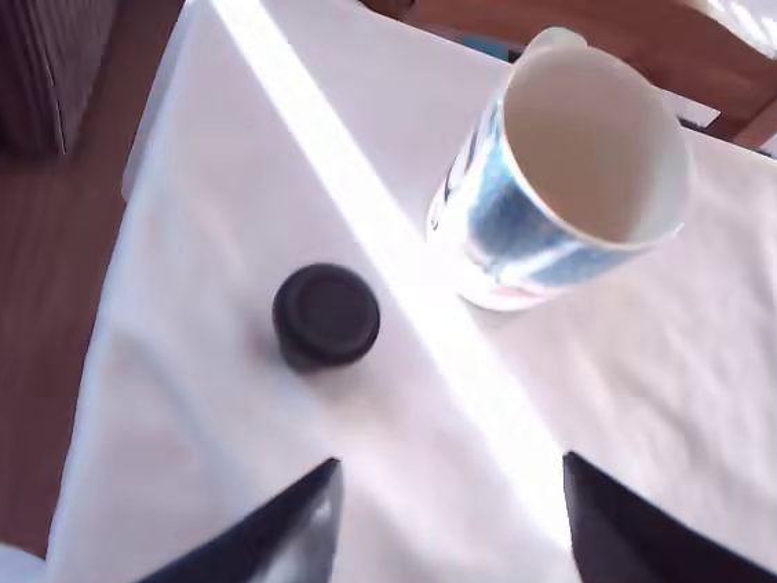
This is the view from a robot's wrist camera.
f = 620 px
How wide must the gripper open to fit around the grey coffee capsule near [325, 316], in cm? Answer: Around 3.7 centimeters, I'd say.
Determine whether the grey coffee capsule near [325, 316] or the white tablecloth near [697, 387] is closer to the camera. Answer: The grey coffee capsule is closer to the camera.
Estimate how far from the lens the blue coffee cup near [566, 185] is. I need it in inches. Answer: Somewhere near 10.7 inches.
